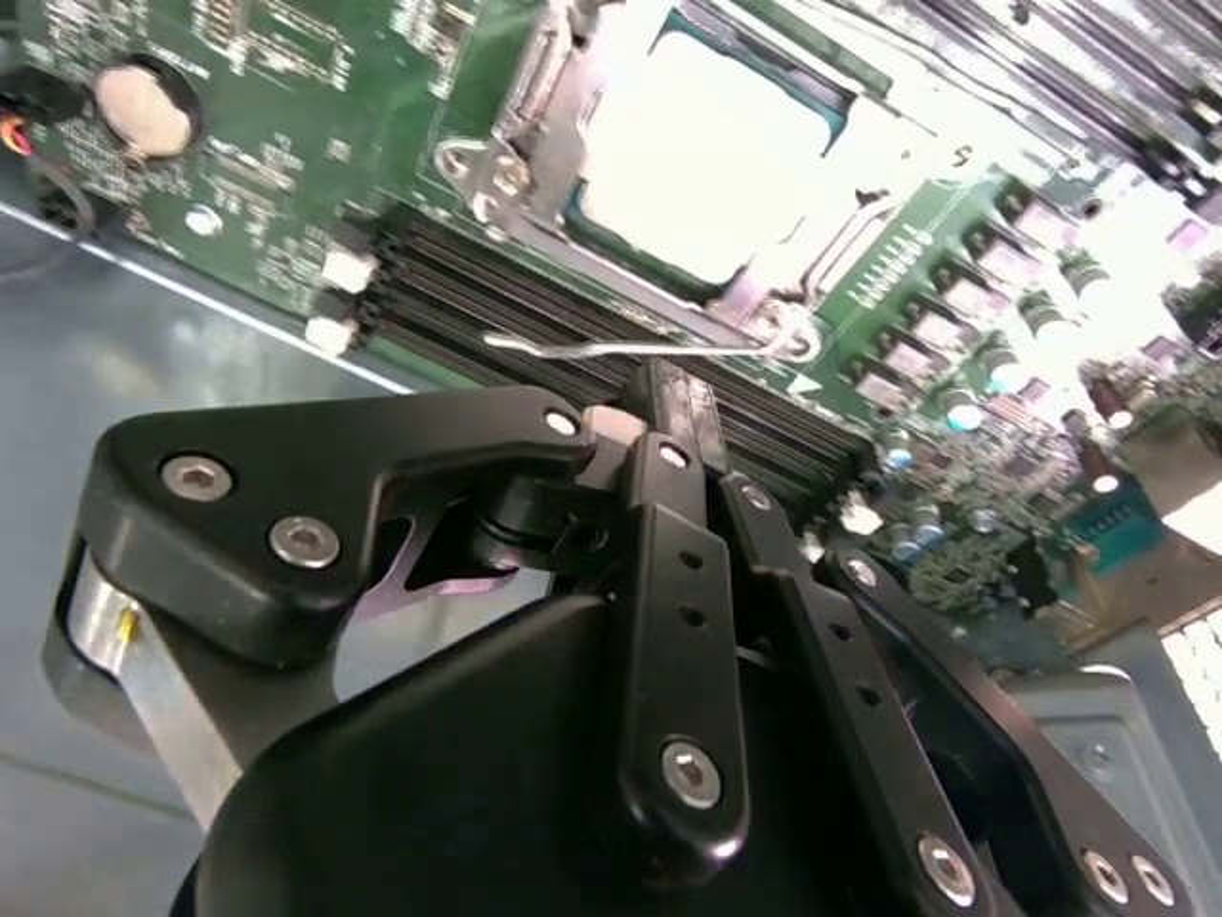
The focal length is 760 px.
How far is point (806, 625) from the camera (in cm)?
9.4
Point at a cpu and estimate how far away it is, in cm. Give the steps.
Location: (705, 151)
Endpoints: (604, 104), (797, 220)
Size in the image = sqrt((797 - 604)^2 + (220 - 104)^2) = 225 px
Real size ≈ 4.8 cm
Distance from the camera = focal length * real size / size in the image = 760 * 4.8 / 225 = 16.2 cm
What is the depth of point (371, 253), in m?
0.174
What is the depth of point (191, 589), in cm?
6.9
